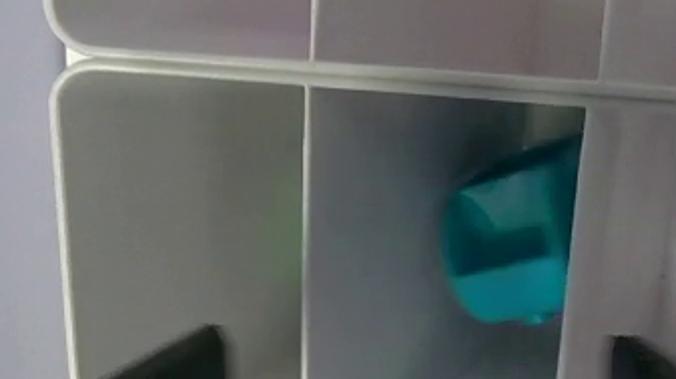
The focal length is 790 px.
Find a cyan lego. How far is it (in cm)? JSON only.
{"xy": [512, 235], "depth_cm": 20.1}
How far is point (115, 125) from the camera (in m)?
0.168
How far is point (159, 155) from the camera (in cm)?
18.0
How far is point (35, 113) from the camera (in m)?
0.341
